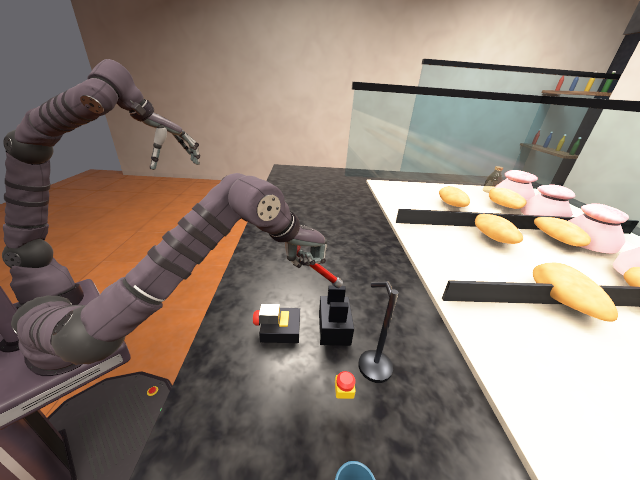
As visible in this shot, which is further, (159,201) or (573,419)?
(159,201)

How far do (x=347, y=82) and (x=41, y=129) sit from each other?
4183 millimetres

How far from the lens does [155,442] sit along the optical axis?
0.542 meters

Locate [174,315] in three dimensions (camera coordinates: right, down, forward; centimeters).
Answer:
(-111.1, 57.7, 207.0)

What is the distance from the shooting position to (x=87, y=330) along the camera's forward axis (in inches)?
16.90

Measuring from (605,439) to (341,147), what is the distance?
4.519 metres

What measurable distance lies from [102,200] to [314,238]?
4446 mm

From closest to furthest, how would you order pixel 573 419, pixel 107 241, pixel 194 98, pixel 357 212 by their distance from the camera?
pixel 573 419
pixel 357 212
pixel 107 241
pixel 194 98

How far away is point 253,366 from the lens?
0.699 m

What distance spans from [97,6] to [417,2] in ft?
14.124

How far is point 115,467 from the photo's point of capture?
1058 millimetres

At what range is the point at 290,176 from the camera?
211.9 centimetres

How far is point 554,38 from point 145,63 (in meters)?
5.965

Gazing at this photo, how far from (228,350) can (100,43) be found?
5201 millimetres

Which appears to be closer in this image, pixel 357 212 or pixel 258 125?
pixel 357 212

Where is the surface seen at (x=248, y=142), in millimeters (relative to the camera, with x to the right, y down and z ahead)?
(-1198, -1634, 4540)

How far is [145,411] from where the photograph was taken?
48.78 inches

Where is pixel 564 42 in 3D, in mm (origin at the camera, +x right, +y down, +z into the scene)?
(3580, -2892, 3968)

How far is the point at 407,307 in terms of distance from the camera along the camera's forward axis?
0.925 m

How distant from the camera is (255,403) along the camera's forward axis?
620 mm

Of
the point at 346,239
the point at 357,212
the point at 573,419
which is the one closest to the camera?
the point at 573,419

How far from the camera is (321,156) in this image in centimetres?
468.9

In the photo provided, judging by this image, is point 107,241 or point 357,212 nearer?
point 357,212
